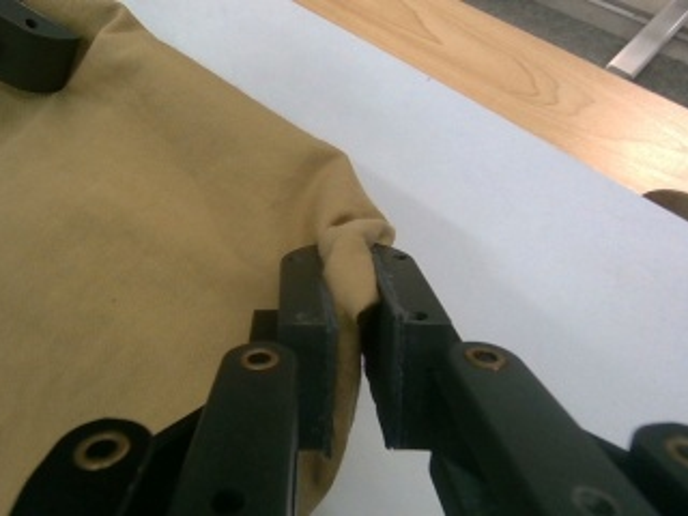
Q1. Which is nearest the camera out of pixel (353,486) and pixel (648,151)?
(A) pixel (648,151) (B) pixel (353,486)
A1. (B) pixel (353,486)

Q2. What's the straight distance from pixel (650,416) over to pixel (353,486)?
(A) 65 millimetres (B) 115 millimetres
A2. (B) 115 millimetres

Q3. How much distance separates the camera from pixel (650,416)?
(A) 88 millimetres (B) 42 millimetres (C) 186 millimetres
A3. (C) 186 millimetres

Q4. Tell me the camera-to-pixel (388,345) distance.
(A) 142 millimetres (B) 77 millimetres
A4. (B) 77 millimetres

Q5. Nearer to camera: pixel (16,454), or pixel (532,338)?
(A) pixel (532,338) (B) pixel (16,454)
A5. (B) pixel (16,454)

